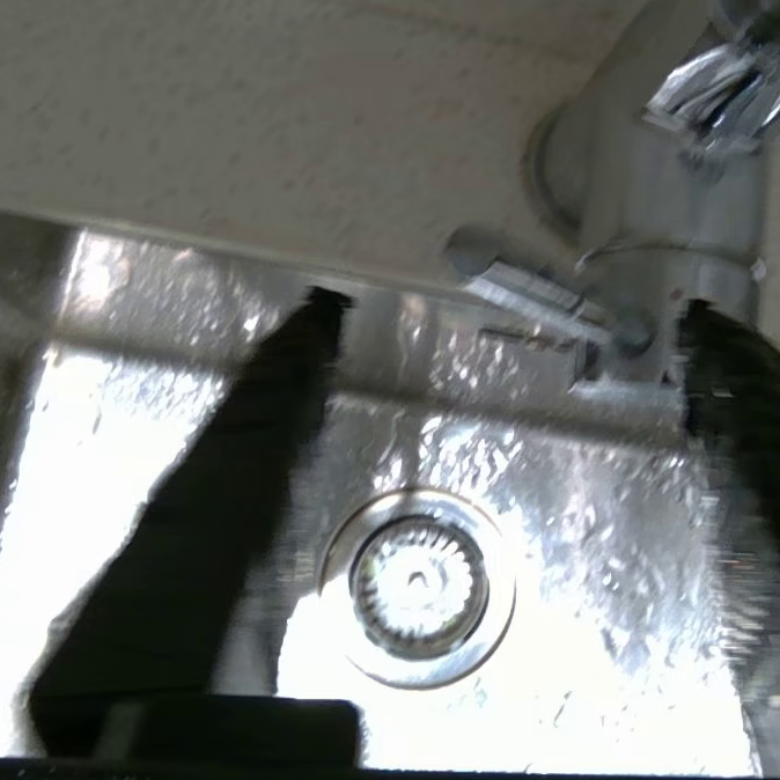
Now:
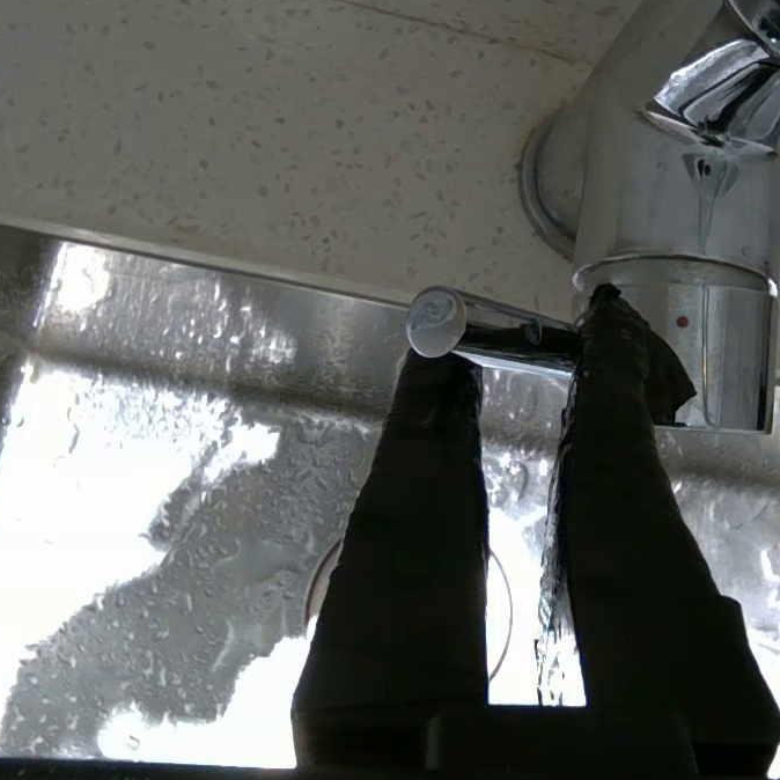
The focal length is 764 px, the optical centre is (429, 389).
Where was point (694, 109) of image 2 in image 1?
[686, 110]
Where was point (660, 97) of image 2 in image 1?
[655, 99]
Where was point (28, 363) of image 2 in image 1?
[51, 350]
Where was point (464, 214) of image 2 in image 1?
[475, 204]
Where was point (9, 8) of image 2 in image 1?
[49, 16]
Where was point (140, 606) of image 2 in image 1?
hidden
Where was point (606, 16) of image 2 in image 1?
[606, 18]
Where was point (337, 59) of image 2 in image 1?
[355, 60]
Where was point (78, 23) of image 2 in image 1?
[113, 29]
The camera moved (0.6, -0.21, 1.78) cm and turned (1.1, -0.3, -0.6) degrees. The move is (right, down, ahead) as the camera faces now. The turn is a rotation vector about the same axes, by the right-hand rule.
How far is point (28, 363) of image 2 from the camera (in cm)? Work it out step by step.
Same point in image 1: (51, 350)
Lens distortion: small
Corrected for the turn = (51, 350) rotated by (-1.1, 0.3, 0.6) degrees = (57, 361)
Parallax in x = 57 − 28 = 29 px
Pixels from centre = 57 − 429 = -372 px
Depth = (focal length × move right − pixels from centre × move ahead) / parallax = (764 × 0.6 − (-372) × 1.78) / 29 = (458.4 − (-662.16)) / 29 = 1120.56 / 29 = 38.6 cm
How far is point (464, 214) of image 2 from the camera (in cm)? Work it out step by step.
Same point in image 1: (475, 204)
Lens distortion: small
Corrected for the turn = (475, 204) rotated by (-1.1, 0.3, 0.6) degrees = (481, 220)
Parallax in x = 481 − 464 = 17 px
Pixels from centre = 481 − 429 = 52 px
Depth = (focal length × move right − pixels from centre × move ahead) / parallax = (764 × 0.6 − 52 × 1.78) / 17 = (458.4 − 92.56) / 17 = 365.84 / 17 = 21.5 cm
